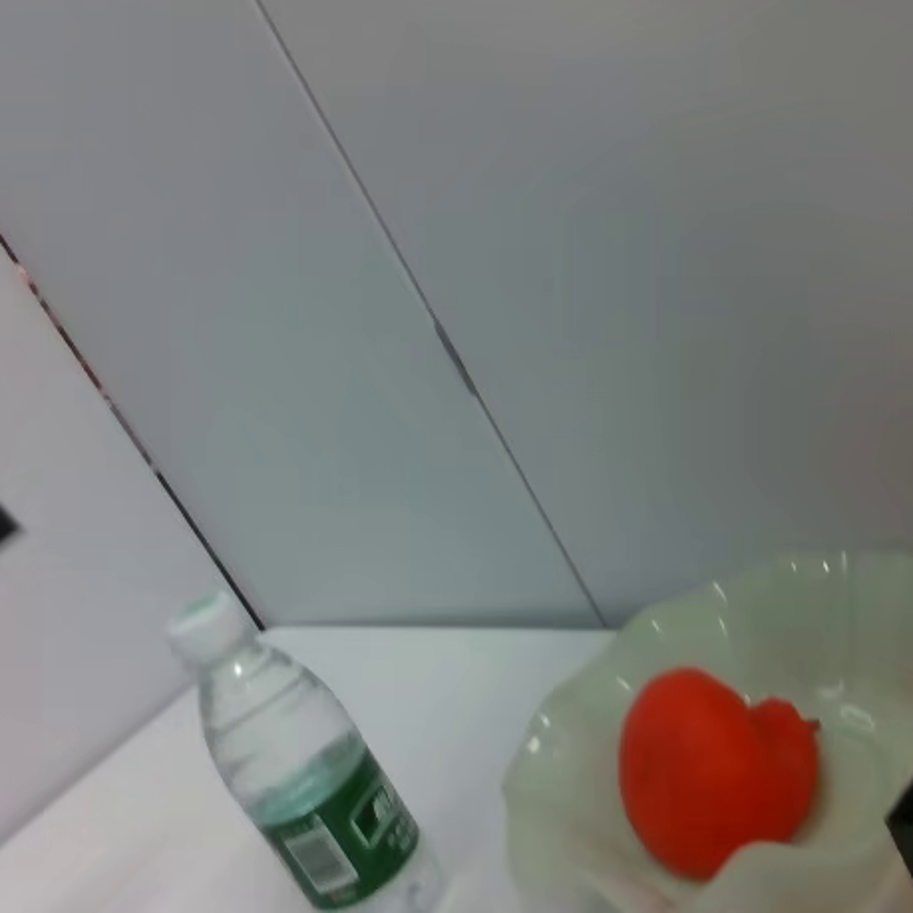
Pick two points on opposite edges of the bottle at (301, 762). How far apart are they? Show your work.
Real size: about 5.8 cm
Edge pixels: (239, 802), (355, 730)
Size in pixels = sqrt((355 - 239)^2 + (802 - 730)^2) = 137 px
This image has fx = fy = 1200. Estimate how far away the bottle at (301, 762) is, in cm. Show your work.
Distance from the camera = focal length * real size / size in pixels = 1200 * 5.8 / 137 = 50.8 cm
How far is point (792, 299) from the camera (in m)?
0.54
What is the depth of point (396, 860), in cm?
55.0
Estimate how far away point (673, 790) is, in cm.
47.9
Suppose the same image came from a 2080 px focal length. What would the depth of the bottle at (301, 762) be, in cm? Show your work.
Distance from the camera = focal length * real size / size in pixels = 2080 * 5.8 / 137 = 88.1 cm
